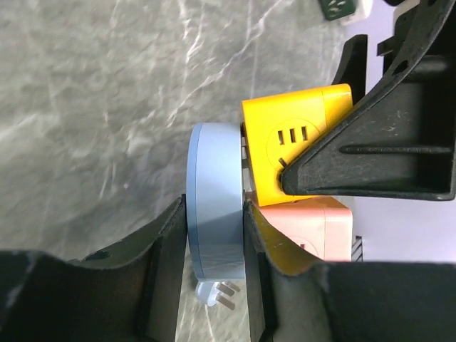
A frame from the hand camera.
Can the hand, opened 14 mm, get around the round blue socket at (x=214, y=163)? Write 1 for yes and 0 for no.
0
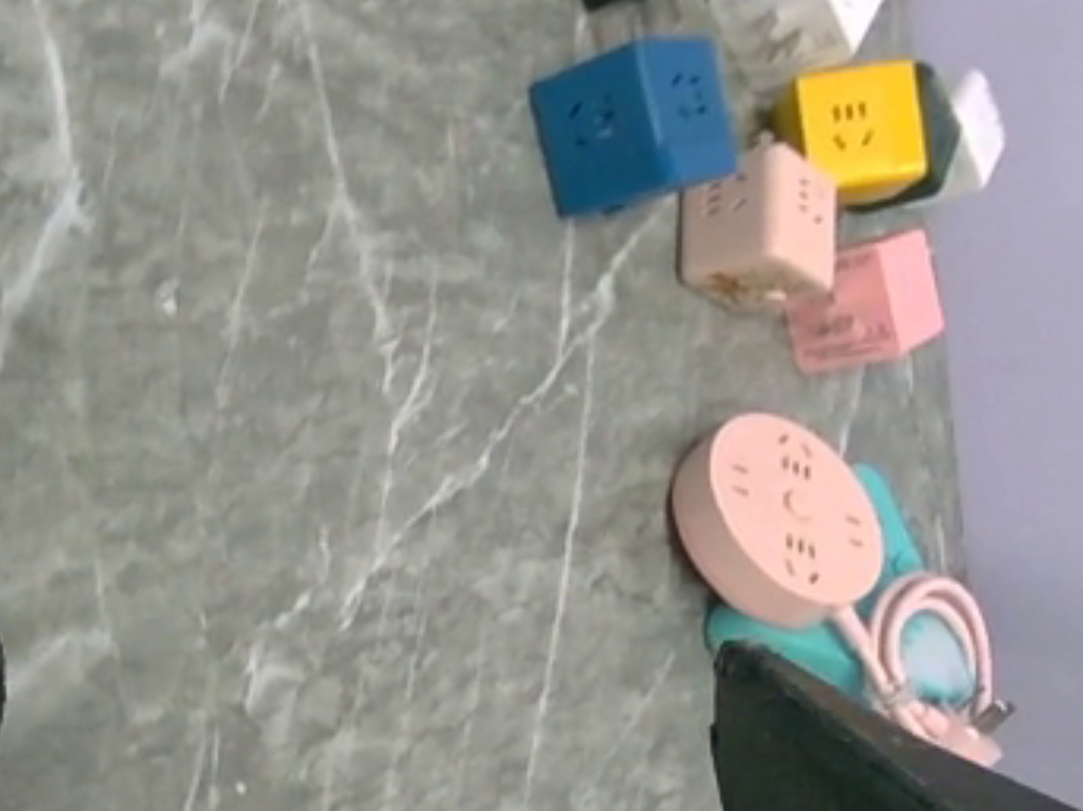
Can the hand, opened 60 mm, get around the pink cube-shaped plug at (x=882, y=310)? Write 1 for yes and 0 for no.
0
